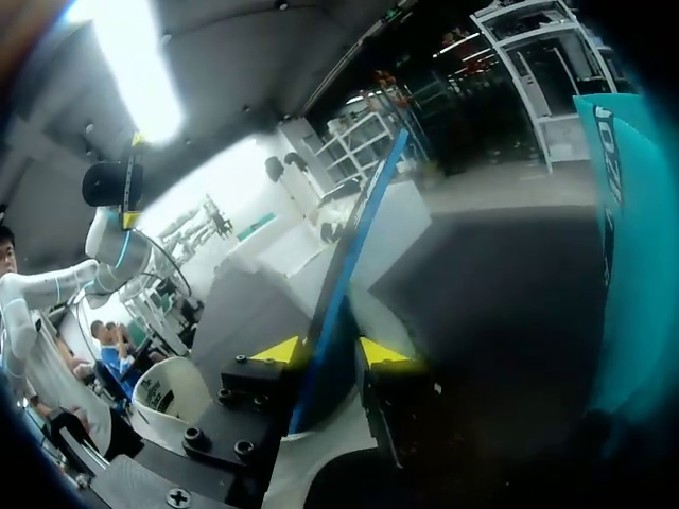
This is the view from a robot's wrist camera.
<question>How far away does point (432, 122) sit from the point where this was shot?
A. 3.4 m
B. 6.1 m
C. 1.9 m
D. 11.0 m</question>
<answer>A.</answer>
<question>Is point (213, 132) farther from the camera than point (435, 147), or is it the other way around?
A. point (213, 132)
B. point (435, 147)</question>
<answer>A.</answer>
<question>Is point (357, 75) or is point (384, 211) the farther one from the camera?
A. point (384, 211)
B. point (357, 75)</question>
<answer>B.</answer>
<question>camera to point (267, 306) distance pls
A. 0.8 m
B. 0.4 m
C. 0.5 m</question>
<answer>C.</answer>
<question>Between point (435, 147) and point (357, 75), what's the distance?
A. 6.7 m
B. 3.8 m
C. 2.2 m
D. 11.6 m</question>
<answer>C.</answer>
